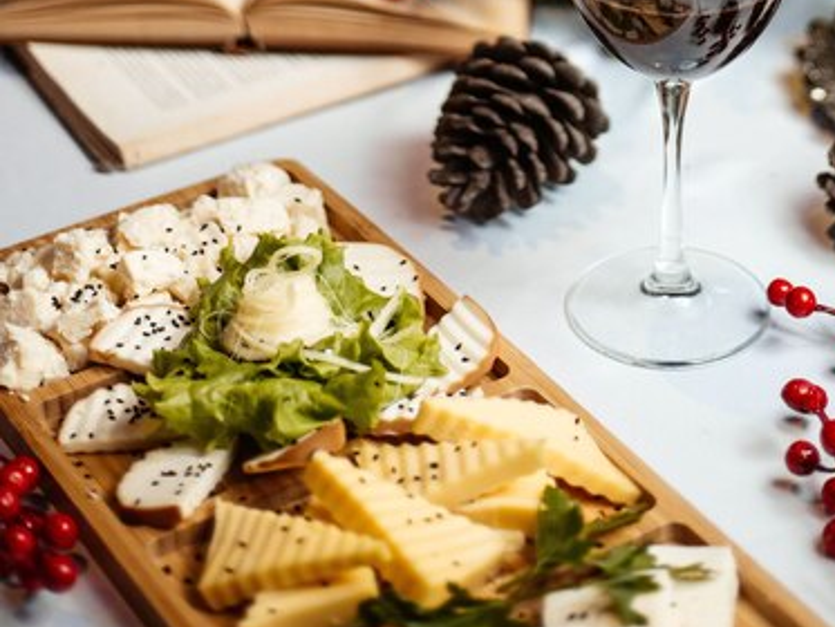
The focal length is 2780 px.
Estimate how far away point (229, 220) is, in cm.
106.0
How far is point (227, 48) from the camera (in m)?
1.237
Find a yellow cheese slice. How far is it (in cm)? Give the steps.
Pixel: (531, 424)
Endpoints: (428, 399), (639, 491)
Apparent size = sqrt((639 - 428)^2 + (491 - 399)^2) = 230 px
Actual size: about 7.8 cm
Depth = focal length * actual size / apparent size = 2780 * 7.8 / 230 = 94.3 cm
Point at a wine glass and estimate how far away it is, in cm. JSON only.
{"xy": [674, 23], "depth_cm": 98.5}
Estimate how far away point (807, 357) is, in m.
1.026
